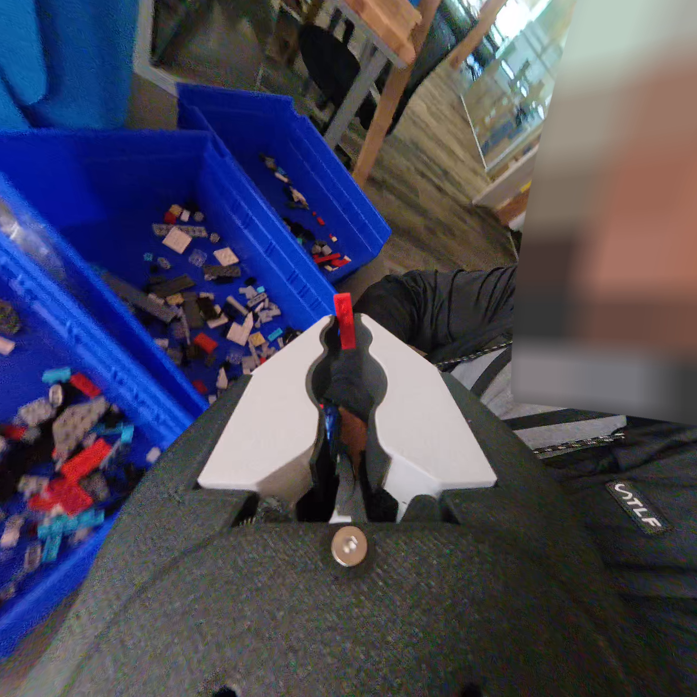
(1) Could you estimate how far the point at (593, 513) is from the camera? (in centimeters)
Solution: 37.4
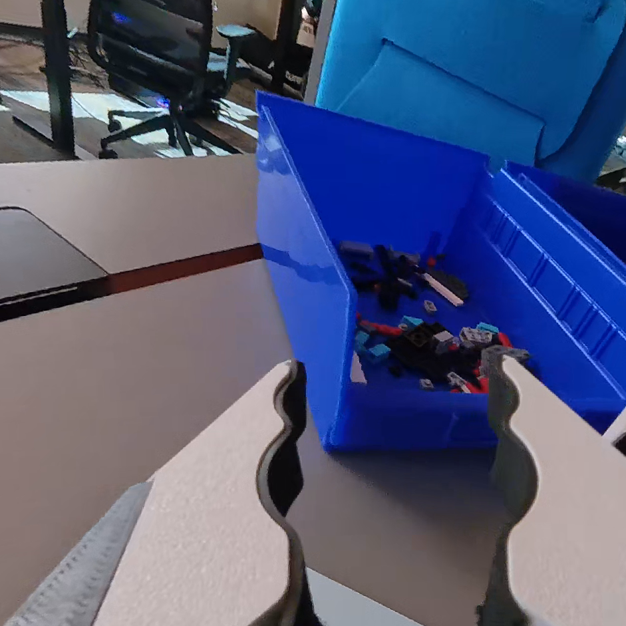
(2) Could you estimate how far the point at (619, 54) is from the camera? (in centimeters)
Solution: 50.6
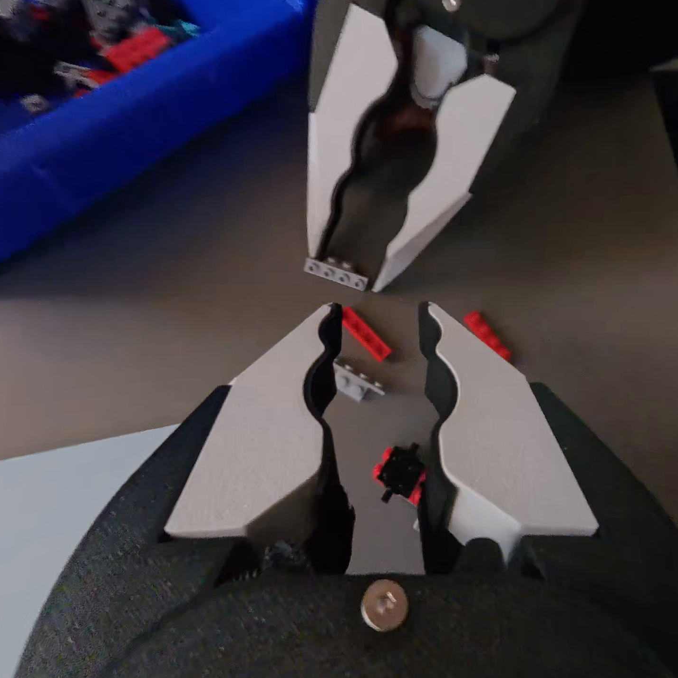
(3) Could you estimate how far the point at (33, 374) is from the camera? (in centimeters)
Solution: 17.1
